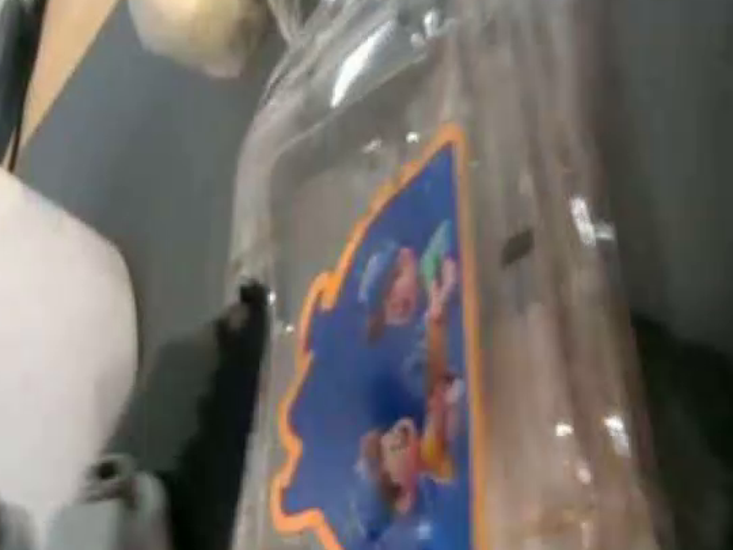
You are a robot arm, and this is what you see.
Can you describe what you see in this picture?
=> A blurry close-up shows a clear plastic package with a blue, orange-edged label picturing cartoon figures, lying on a dark grey surface with a pale yellowish object near the top and a white shape at the left.
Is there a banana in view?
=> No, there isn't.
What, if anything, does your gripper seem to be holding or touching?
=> Possibly the clear plastic package, but it's unclear.
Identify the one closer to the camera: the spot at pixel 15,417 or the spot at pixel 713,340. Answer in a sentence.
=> The nearer one is the spot at pixel 713,340.
